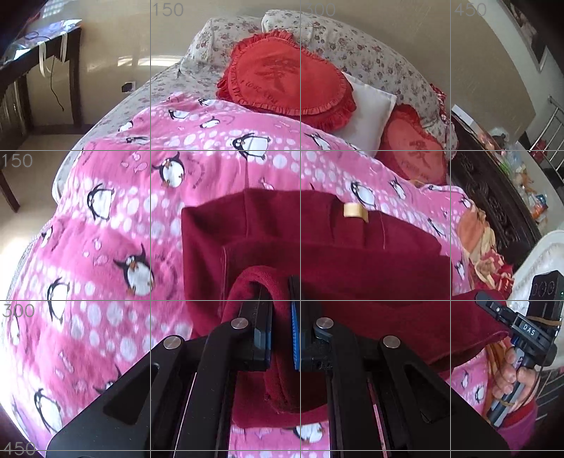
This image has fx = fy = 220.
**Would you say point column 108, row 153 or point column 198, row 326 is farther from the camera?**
I'd go with point column 108, row 153.

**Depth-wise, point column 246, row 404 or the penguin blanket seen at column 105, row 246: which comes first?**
Should be point column 246, row 404.

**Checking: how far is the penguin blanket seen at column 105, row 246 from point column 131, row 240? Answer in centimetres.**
That's roughly 3.3 centimetres.

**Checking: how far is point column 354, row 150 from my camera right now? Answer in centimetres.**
About 39.3 centimetres from the camera.

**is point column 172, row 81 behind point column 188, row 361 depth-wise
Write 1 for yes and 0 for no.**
1

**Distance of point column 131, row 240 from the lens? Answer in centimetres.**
It's roughly 20.5 centimetres from the lens.

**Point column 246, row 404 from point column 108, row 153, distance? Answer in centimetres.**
Just about 35.1 centimetres.

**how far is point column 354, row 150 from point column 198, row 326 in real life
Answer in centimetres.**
Looks like 39.8 centimetres.

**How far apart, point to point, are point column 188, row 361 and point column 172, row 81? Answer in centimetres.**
Straight line: 80.1 centimetres.

